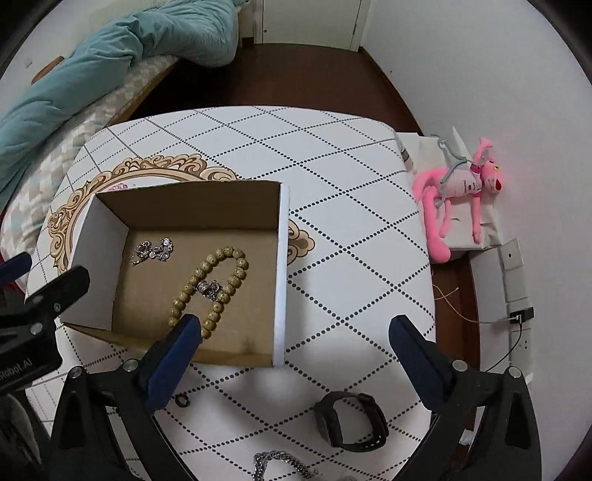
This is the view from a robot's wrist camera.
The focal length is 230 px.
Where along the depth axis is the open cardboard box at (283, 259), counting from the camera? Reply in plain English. It's roughly 13.1 centimeters from the lens.
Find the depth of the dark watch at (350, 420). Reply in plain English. Depth: 15.5 centimeters.
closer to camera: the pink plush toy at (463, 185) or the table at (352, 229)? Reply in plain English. The table, by the look of it.
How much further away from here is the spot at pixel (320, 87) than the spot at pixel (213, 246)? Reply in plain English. About 86.1 centimeters.
